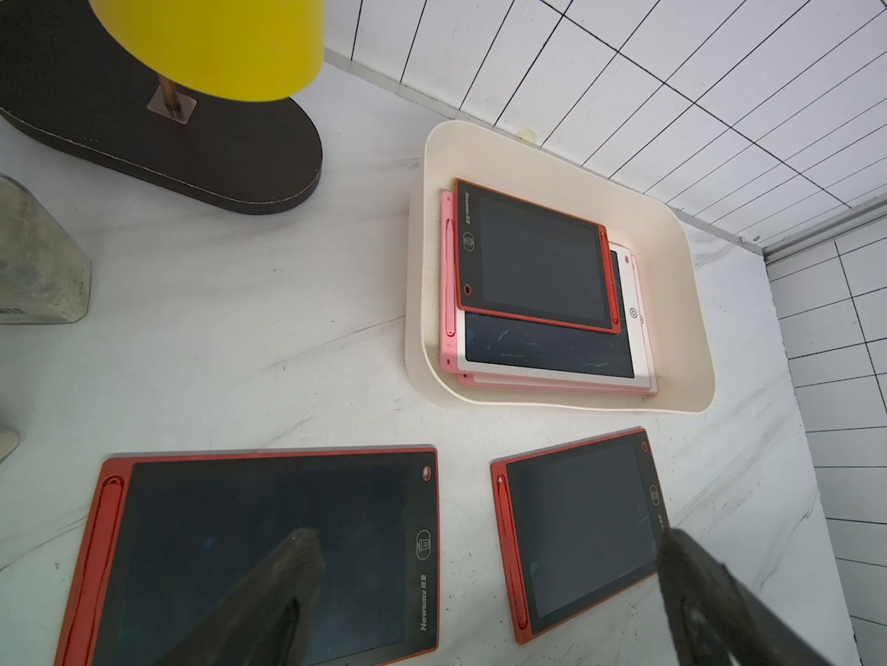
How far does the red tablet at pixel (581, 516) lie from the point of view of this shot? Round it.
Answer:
39 cm
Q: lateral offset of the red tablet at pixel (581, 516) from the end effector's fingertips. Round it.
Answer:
11 cm right
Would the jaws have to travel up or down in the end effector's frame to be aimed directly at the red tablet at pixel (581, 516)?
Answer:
down
